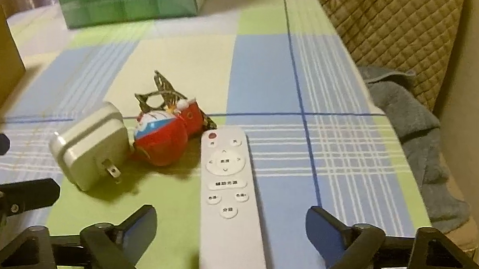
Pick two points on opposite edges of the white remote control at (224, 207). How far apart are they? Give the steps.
Actual size ≈ 3.8 cm
Edge pixels: (200, 207), (257, 207)
Size in pixels = 257 - 200 = 57 px
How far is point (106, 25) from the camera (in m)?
0.486
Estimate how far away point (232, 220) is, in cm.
19.0
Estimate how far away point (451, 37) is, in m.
0.577
